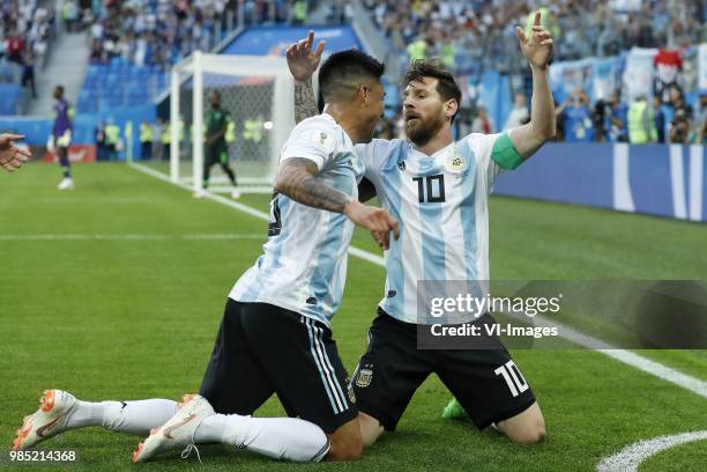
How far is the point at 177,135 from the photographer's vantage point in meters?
31.0

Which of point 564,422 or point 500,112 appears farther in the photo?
point 500,112

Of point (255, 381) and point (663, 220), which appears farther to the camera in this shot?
point (663, 220)

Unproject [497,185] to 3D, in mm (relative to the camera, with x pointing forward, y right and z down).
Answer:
(27766, 3230, -1128)

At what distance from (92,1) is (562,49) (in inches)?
1261

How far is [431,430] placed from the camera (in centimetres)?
581

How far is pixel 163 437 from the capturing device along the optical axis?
4.90 meters

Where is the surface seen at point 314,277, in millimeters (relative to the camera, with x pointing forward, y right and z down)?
(4934, -154, 164)

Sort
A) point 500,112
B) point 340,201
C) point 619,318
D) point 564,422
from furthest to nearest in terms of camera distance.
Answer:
point 500,112 → point 619,318 → point 564,422 → point 340,201

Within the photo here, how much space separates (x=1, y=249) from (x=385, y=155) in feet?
31.2

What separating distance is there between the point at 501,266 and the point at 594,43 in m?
16.3

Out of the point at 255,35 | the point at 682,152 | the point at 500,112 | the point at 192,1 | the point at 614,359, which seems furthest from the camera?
the point at 192,1

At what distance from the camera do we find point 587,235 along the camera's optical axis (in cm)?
1633

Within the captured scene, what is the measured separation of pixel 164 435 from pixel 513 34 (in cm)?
2758

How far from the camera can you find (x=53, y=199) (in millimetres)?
23688

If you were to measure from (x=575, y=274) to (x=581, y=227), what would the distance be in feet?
19.3

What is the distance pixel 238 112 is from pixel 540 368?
24526 millimetres

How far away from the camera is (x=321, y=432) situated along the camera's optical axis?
500cm

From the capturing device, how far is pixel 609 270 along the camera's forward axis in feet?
40.5

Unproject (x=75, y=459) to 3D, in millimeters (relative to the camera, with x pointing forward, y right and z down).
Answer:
(5086, -1143, 919)

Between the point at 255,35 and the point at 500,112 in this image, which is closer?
the point at 500,112

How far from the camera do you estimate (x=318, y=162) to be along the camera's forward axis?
4.71 meters

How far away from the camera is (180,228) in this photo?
1719cm
